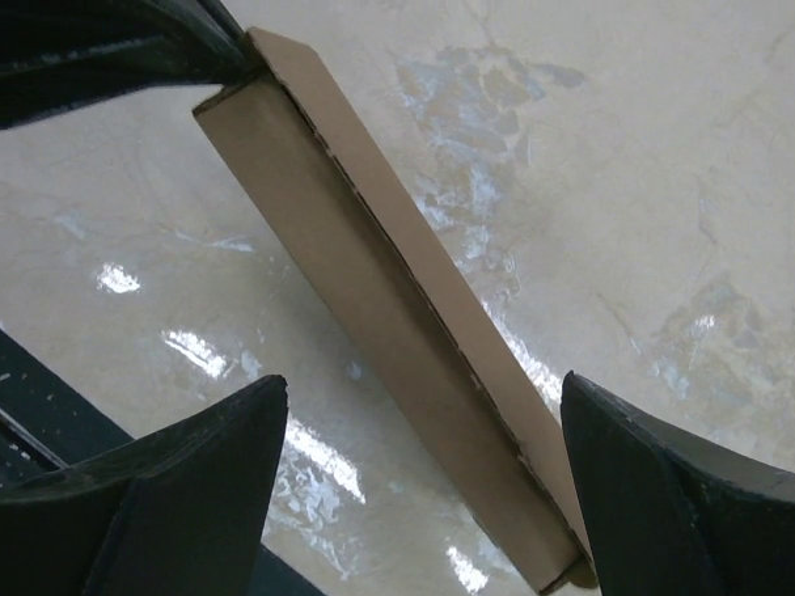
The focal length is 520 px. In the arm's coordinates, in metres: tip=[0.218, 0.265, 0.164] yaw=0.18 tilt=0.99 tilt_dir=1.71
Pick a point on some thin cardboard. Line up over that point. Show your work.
Thin cardboard: at (287, 131)
Spot straight below the gripper: (417, 383)
Gap right in the image ~ -0.043 m
Gap up in the image ~ 0.081 m
Image right, in the arm's axes = (cos(yaw), sin(yaw)) = (cos(0.18), sin(0.18)) = (0.984, 0.179)
Image up, in the arm's axes = (-sin(yaw), cos(yaw)) = (-0.179, 0.984)
Move = gap right * image right + gap up * image up = -0.043 * (0.984, 0.179) + 0.081 * (-0.179, 0.984) = (-0.057, 0.072) m
Goal = tip + move = (0.218, 0.265) + (-0.057, 0.072) = (0.161, 0.337) m
Distance to move = sqrt((-0.057)**2 + 0.072**2) = 0.092 m
Lined up before moving (within 0.02 m)? 0.092 >= 0.02, so no
